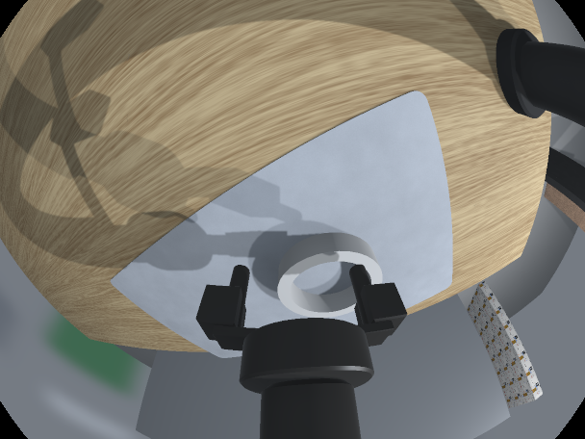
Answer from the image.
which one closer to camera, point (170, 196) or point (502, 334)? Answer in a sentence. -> Between point (502, 334) and point (170, 196), the nearer to the camera turns out to be point (170, 196).
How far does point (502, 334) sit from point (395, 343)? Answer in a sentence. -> Measured point to point, point (395, 343) and point (502, 334) are 1.83 m apart.
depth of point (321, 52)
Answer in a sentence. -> The distance from the camera to point (321, 52) comes out to 0.10 m.
